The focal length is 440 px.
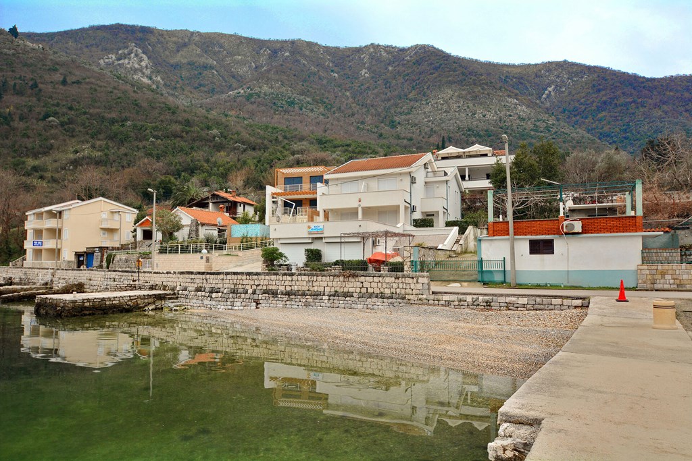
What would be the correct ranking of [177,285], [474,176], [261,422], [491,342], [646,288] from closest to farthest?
1. [261,422]
2. [491,342]
3. [646,288]
4. [177,285]
5. [474,176]

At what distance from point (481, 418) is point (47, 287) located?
46543 mm

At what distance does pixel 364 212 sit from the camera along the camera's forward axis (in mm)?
41125

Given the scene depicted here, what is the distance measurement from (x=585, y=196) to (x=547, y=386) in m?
26.3

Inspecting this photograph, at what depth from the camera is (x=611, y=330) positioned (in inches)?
444

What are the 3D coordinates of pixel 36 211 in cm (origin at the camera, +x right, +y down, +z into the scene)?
(-4060, -249, 5759)

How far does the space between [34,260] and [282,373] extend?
62235 millimetres

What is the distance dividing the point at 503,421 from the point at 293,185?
4929 cm

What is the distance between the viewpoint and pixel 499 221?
25.0 metres

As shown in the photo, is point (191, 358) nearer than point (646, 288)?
Yes

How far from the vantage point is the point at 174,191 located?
76312 millimetres

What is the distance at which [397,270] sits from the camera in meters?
26.7

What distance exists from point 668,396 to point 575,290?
17.4 metres

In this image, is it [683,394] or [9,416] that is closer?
[683,394]

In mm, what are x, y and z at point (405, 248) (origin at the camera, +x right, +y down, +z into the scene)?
(3792, 1127, 28125)

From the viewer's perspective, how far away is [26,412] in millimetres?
9484

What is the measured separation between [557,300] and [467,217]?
26.1 meters

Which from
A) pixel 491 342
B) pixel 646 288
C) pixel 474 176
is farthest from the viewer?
pixel 474 176

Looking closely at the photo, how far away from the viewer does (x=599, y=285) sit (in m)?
22.8

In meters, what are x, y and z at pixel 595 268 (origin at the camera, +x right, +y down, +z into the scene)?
(13.01, 2.01, 22.91)

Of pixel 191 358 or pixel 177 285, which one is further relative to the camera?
pixel 177 285

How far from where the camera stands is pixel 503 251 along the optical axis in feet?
81.1

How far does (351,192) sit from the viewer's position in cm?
4162
